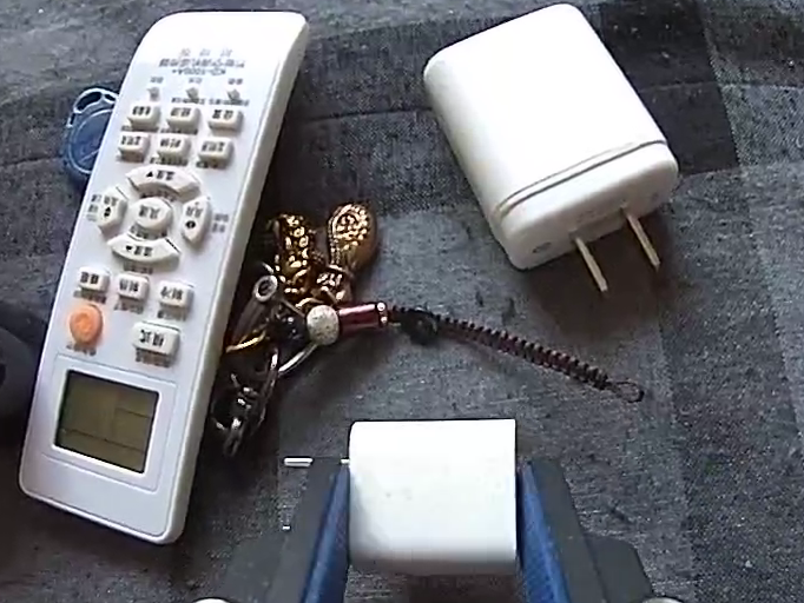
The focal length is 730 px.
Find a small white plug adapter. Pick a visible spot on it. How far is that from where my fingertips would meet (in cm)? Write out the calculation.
Where the fingertips would meet: pixel (441, 494), depth ≈ 12.9 cm
Small white plug adapter: pixel (564, 159), depth ≈ 14.9 cm
Forward = object depth − fingertip depth = 14.9 − 12.9 = 2.0 cm
Right of the fingertips ≈ 2.6 cm
Down from the fingertips ≈ -6.5 cm
Total distance = √(forward² + right² + down²) = √(2.0² + 2.6² + (-6.5)²) = 7.3 cm
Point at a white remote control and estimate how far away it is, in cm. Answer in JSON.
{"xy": [131, 345], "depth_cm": 15.6}
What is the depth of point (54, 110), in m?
0.194
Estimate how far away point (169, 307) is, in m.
0.156
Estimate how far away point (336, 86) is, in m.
0.186
